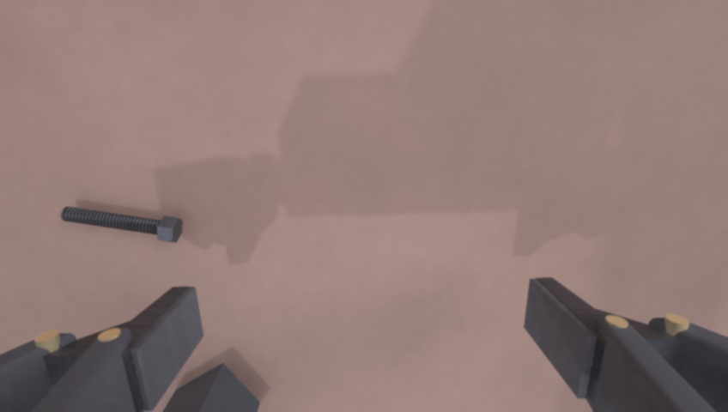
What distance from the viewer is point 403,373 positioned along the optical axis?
165 millimetres

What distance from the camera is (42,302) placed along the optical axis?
5.86 inches

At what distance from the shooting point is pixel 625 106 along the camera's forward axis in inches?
5.09

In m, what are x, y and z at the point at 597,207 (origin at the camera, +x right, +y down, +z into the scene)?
(0.095, 0.001, 0.141)

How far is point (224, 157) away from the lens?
132mm

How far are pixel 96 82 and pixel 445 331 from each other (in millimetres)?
170

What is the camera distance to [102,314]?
0.496 ft

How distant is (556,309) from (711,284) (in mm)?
114

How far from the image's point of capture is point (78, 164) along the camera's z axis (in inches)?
5.16

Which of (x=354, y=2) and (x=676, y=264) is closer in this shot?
(x=354, y=2)

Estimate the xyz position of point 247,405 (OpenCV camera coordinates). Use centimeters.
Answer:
(-5.4, 9.2, 16.0)

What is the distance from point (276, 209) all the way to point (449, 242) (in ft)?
0.237

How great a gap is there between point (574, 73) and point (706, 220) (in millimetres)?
88

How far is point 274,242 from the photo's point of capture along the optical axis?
14.3cm

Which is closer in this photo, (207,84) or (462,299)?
(207,84)

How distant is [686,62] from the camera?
12.5 centimetres

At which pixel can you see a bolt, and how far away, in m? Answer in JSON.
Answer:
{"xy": [129, 222], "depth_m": 0.132}
